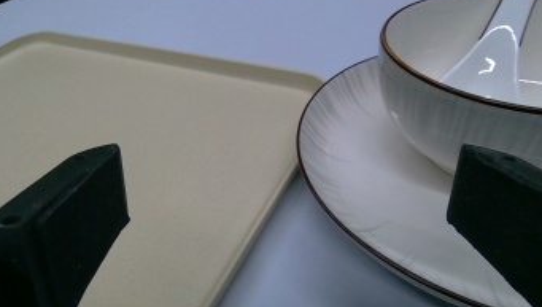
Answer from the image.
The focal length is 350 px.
[request] The spot at pixel (x=48, y=240) is less than 9.1 cm from camera, true? Yes or no?
[reply] yes
[request] If you measured straight from the spot at pixel (x=434, y=293) to the spot at pixel (x=48, y=240) with a ruler, what would you get, in cm? A rough figure will do.
[reply] 12 cm
[request] How far back is the spot at pixel (x=43, y=145) relative to the spot at pixel (x=226, y=258), as seen by the camera, in cm? A rough figure will do.
[reply] 8 cm
[request] ok so the spot at pixel (x=474, y=193) and the spot at pixel (x=434, y=293), which one is further away from the camera in this shot
[reply] the spot at pixel (x=434, y=293)
[request] The spot at pixel (x=210, y=101) — depth, in cm? A rough figure will do.
[reply] 26 cm
